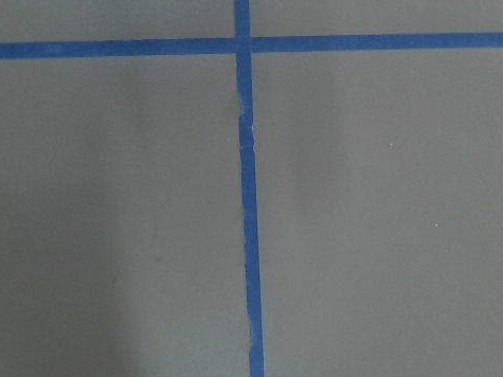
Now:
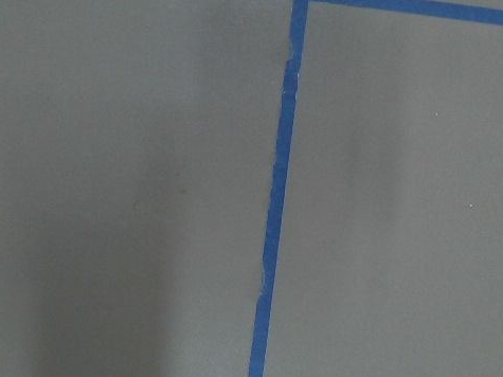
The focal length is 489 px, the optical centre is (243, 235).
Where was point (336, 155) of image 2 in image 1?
[301, 199]
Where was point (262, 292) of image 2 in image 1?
[252, 343]
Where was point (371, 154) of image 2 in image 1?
[335, 193]
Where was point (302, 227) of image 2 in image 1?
[280, 274]
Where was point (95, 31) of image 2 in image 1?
[43, 116]
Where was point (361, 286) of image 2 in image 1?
[346, 320]
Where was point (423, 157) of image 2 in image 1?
[384, 187]
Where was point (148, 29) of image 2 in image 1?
[96, 106]
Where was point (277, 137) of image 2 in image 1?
[242, 191]
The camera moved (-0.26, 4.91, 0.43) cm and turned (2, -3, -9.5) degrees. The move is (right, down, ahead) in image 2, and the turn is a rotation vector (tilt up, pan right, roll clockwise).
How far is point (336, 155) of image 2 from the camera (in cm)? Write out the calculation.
Match in image 1: (301, 199)
Lens distortion: small
Without the rotation = (301, 199) rotated by (-2, 3, 9.5) degrees = (331, 228)
Parallax in y = 228 - 155 = 73 px
Pixels from centre = 228 - 235 = -7 px
Depth = (focal length × move down - pixels from centre × move ahead) / parallax = (489 × 4.91 - (-7) × 0.43) / 73 = (2400.99 - (-3.01)) / 73 = 2404 / 73 = 32.9 cm
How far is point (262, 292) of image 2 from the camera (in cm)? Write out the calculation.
Match in image 1: (252, 343)
Lens distortion: small
Without the rotation = (252, 343) rotated by (-2, 3, 9.5) degrees = (258, 363)
Parallax in y = 363 - 292 = 71 px
Pixels from centre = 363 - 235 = 128 px
Depth = (focal length × move down - pixels from centre × move ahead) / parallax = (489 × 4.91 - 128 × 0.43) / 71 = (2400.99 - 55.04) / 71 = 2345.95 / 71 = 33.0 cm
